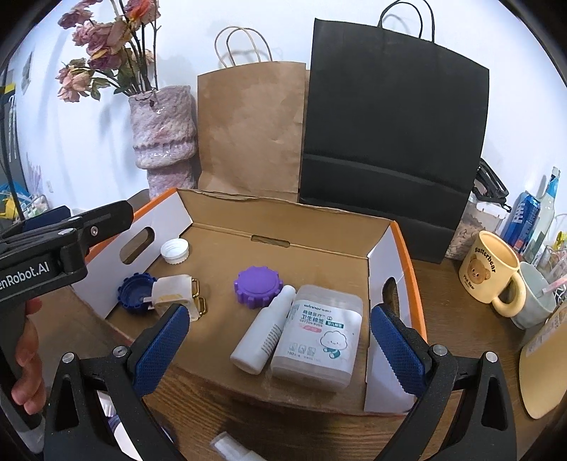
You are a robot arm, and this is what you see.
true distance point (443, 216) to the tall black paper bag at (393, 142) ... 13.3 cm
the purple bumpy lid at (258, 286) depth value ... 22.6 cm
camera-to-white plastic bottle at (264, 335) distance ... 16.9 cm
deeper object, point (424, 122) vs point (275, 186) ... point (275, 186)
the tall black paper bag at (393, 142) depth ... 22.7 cm
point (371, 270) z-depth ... 26.2 cm
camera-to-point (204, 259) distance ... 28.2 cm
